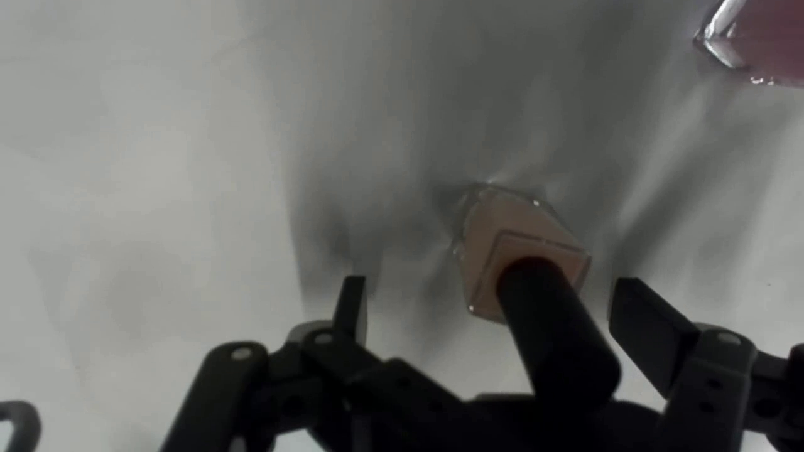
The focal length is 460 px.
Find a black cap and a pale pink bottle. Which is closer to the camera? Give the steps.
Black cap: at (559, 338), depth ≈ 9.4 cm
Pale pink bottle: at (502, 216), depth ≈ 13.0 cm
Depths: 9.4 < 13.0
Closer to the camera: black cap
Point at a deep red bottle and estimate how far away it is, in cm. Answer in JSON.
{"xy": [766, 43], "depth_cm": 11.3}
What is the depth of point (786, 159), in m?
0.151
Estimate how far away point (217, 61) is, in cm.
14.2
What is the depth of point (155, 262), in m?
0.168
